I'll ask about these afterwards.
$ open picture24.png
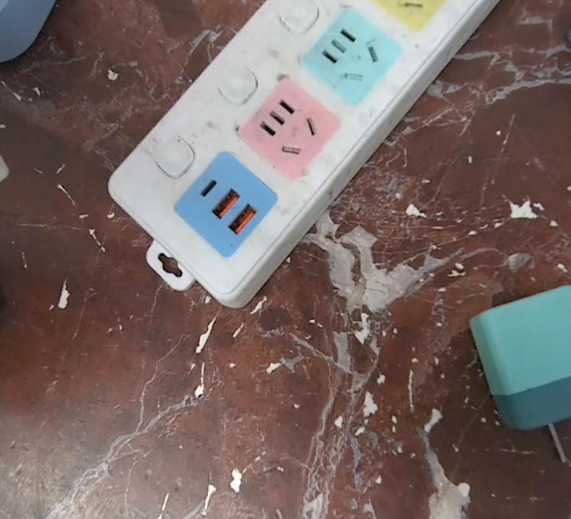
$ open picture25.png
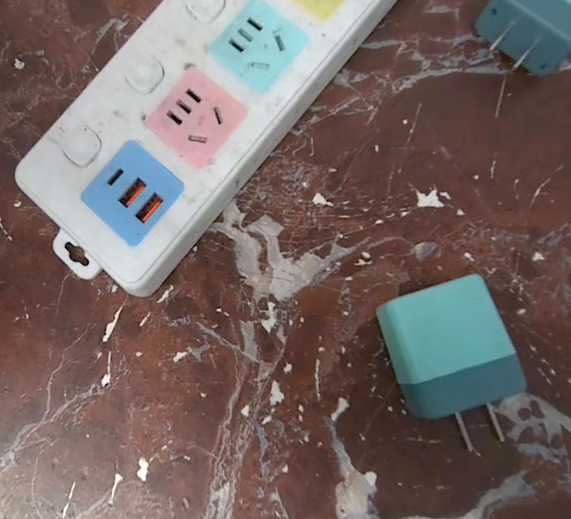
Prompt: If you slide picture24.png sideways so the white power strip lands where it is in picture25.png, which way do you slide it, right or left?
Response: left

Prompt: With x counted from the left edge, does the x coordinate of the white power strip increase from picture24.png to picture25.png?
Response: no

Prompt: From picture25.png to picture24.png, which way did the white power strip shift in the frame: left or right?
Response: right

